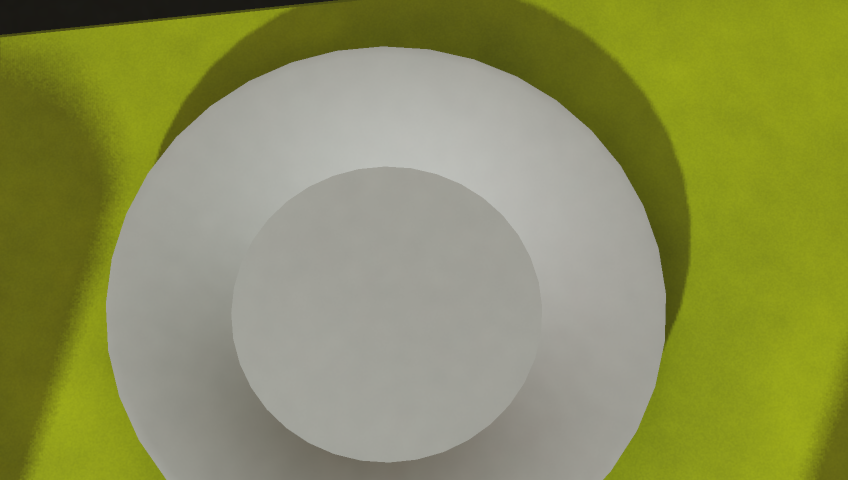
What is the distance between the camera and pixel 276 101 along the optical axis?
0.60 m

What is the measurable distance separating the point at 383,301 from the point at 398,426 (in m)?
0.04

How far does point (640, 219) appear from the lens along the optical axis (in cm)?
58.3

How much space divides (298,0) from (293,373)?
569mm

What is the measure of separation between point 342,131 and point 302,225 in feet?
0.11

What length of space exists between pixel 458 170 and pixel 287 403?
94 millimetres

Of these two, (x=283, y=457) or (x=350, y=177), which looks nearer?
(x=283, y=457)

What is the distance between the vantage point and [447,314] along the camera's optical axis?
58.4cm

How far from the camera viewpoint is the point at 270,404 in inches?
22.57

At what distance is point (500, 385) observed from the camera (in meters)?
0.58

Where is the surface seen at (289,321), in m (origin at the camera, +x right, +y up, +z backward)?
(-0.042, -0.026, -0.583)

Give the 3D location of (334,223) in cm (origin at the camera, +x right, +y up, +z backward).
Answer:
(-2.9, 0.5, -59.4)

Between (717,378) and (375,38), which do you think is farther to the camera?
(375,38)

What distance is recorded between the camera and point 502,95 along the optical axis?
599mm

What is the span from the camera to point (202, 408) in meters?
0.57

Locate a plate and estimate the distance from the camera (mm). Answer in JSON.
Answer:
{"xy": [386, 282], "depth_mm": 587}

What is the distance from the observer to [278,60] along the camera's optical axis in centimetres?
61.8
